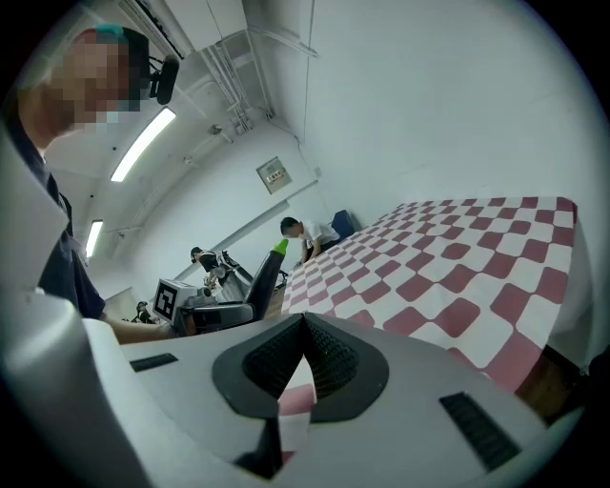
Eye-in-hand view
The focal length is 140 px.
Q1. From where this photo was taken, how far away is point <295, 188>?
A1. About 99.9 inches

Q2. Quick check: how far is point <321, 205> from point <322, 112>?
A2. About 63.1 inches

Q3. Where along the depth axis is point <372, 227>, counting from the camera?
A3. About 35.5 inches

